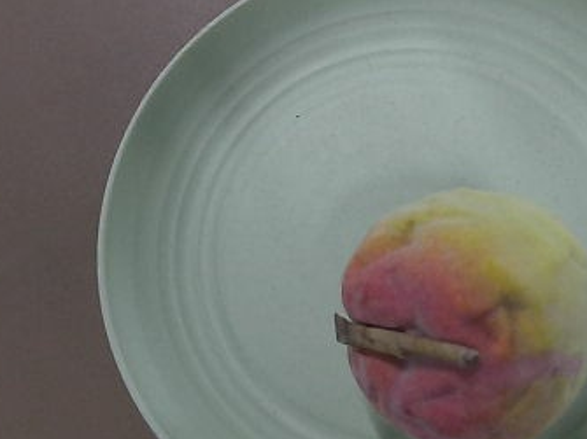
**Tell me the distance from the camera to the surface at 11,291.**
342 mm

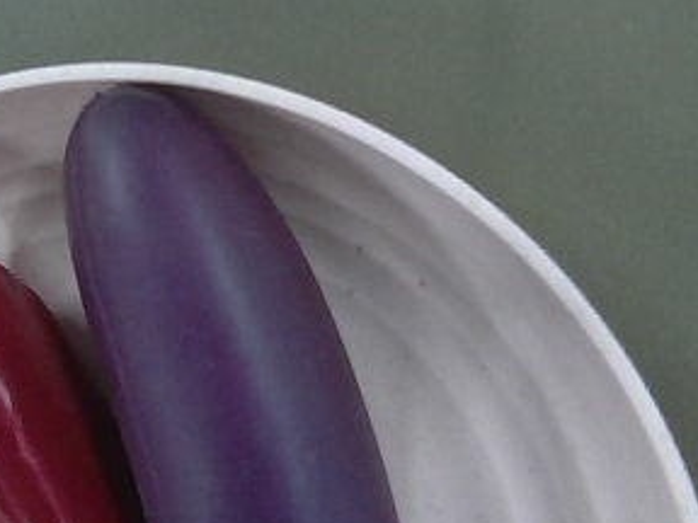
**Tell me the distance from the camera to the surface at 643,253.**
206 mm

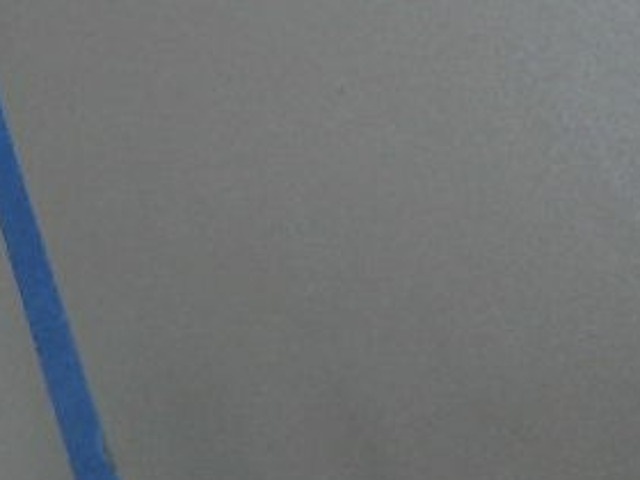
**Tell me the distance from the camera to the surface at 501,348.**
218 mm

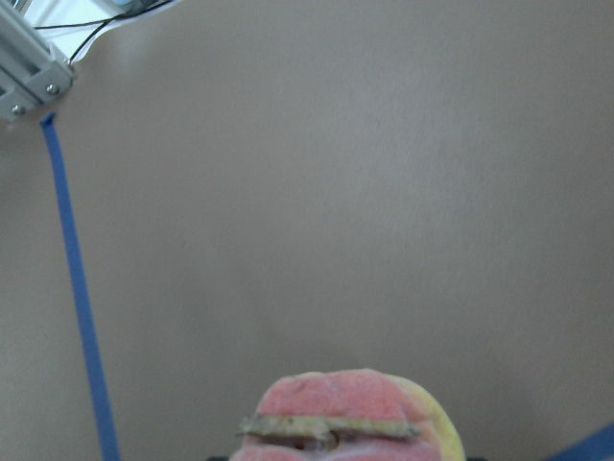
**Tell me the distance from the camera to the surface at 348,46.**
306 mm

